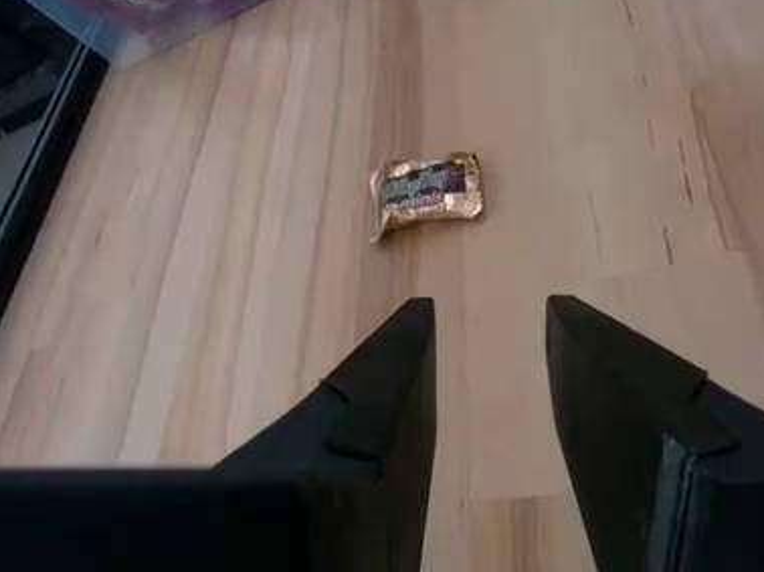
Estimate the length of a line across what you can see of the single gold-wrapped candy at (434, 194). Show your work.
True size ≈ 4.4 cm
Edges: (375, 203), (481, 187)
Size in the image = √((481 - 375)² + (203 - 187)²) = 107 px
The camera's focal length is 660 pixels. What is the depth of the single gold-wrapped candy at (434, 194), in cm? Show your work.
Depth = focal length · true size / size in the image = 660 · 4.4 / 107 = 27.1 cm
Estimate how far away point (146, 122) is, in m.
0.424
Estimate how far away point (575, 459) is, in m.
0.090
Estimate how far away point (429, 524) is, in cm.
19.9
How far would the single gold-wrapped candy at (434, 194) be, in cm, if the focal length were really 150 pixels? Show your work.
Depth = focal length · true size / size in the image = 150 · 4.4 / 107 = 6.2 cm
